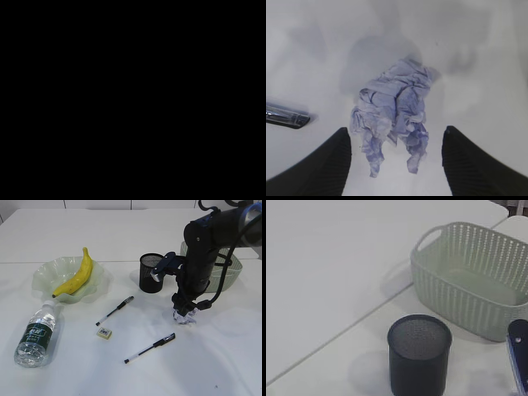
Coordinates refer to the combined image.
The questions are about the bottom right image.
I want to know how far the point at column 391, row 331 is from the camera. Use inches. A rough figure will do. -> 22 inches
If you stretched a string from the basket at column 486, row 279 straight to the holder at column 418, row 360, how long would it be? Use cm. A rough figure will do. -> 30 centimetres
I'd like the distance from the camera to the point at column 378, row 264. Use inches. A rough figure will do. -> 32 inches
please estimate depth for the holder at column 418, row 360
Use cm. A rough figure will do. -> 52 centimetres
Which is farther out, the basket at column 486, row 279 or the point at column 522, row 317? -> The basket at column 486, row 279
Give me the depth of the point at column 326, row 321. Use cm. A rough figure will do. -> 71 centimetres
